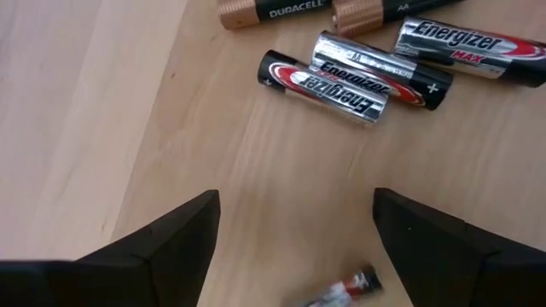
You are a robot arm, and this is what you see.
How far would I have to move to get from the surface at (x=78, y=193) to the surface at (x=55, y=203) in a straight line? 14 mm
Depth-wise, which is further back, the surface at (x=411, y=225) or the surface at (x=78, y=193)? the surface at (x=78, y=193)
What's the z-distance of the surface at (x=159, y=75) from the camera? 118 mm
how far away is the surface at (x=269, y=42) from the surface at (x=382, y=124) 53 mm
